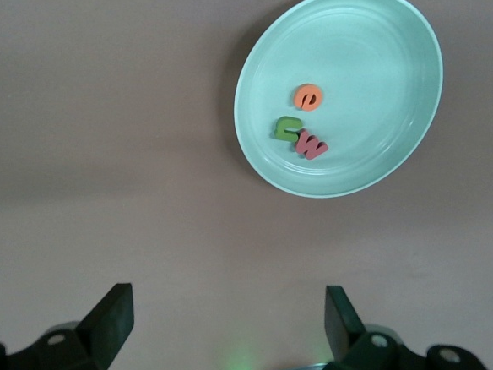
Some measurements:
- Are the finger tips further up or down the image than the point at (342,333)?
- Up
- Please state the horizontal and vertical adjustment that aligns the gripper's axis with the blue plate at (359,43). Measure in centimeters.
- Right: 10.8cm, up: 16.2cm
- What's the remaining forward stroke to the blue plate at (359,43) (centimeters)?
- 15.0cm
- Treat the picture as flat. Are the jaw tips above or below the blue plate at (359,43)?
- Below
